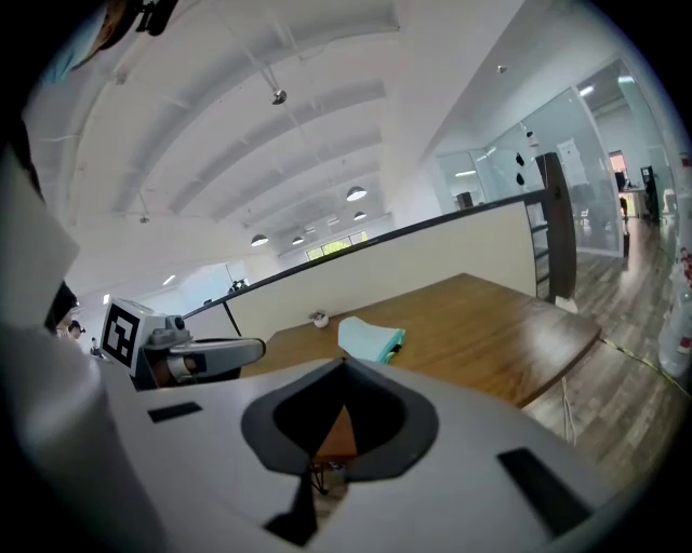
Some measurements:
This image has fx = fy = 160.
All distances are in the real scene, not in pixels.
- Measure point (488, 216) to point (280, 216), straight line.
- 17.6 ft
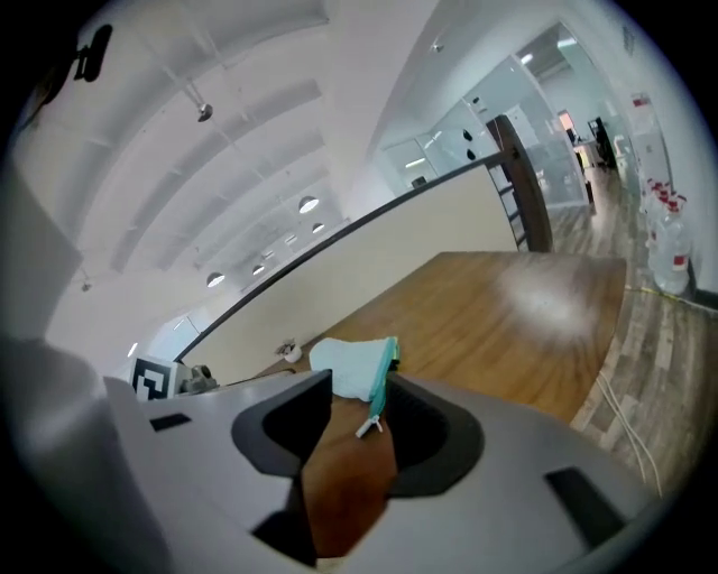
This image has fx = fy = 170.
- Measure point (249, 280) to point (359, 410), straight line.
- 18.8 ft
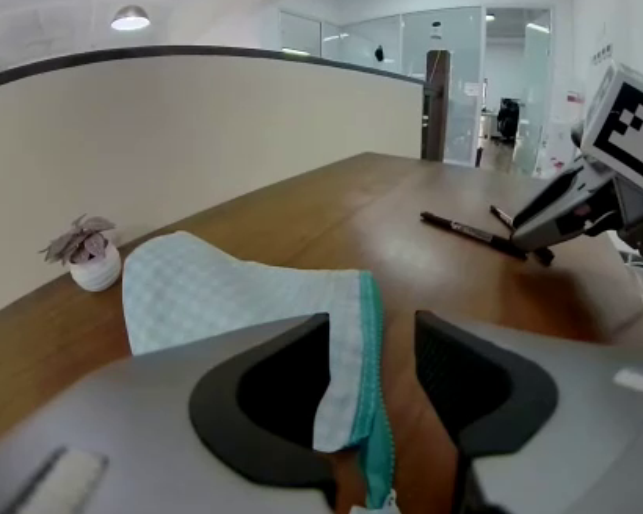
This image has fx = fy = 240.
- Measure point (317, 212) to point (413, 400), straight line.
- 0.9 ft
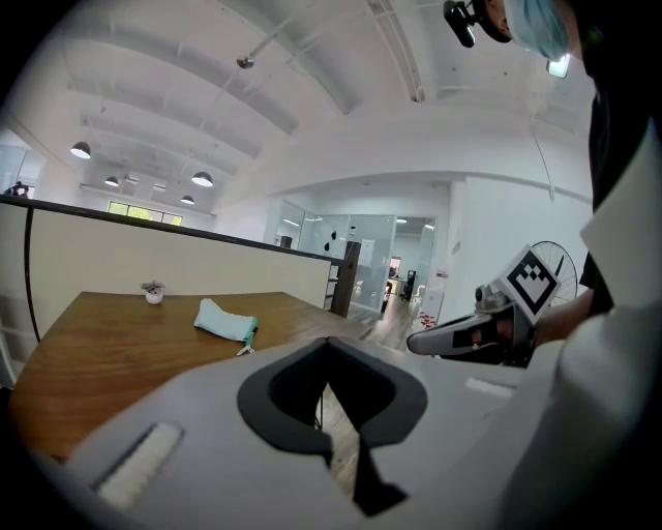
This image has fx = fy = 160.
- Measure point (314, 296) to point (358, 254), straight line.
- 3.2 ft
